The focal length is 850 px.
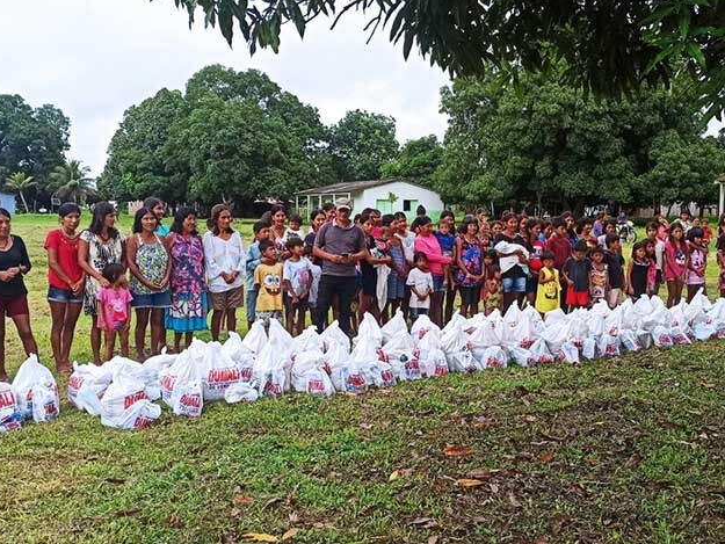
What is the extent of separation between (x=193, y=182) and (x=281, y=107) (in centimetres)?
1284

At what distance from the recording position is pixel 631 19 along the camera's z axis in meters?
4.55

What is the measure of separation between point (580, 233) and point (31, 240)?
1961 cm

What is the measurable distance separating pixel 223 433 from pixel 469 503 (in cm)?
186

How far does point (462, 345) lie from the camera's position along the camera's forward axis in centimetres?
714

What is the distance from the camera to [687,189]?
1244 inches

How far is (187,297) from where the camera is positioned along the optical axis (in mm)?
7771

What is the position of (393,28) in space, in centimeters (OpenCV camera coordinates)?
(15, -115, 399)

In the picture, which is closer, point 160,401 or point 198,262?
point 160,401

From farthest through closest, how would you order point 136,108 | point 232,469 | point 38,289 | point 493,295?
point 136,108, point 38,289, point 493,295, point 232,469

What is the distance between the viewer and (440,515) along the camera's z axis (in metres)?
3.92

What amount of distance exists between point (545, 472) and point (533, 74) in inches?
96.6

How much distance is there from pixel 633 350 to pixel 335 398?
133 inches

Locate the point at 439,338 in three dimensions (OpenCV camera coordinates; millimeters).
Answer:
(638, 549, 7023)

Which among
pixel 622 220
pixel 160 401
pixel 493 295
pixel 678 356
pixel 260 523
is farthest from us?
pixel 622 220

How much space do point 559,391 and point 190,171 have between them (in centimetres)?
4565

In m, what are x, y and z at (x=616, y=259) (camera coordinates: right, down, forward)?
(2.96, -0.15, 9.73)

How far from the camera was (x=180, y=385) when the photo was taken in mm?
5803

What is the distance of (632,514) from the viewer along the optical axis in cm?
389

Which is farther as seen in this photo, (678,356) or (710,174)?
(710,174)

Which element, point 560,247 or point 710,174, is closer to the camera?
point 560,247

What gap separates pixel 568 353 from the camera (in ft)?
24.8

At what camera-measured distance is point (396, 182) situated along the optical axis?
164ft
